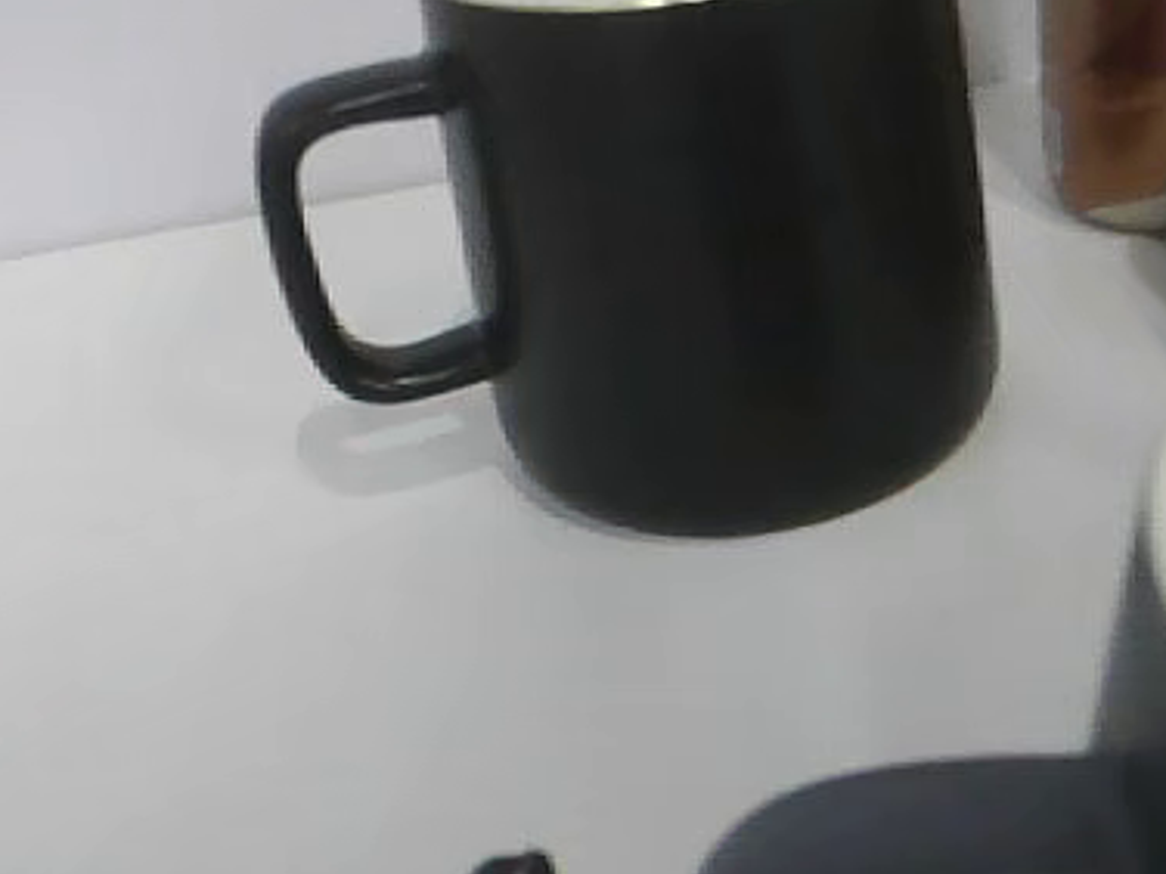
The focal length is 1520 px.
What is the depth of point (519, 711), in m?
0.22
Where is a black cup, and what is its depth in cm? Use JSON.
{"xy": [693, 72], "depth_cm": 20.6}
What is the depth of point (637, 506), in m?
0.25
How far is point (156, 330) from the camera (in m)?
0.34
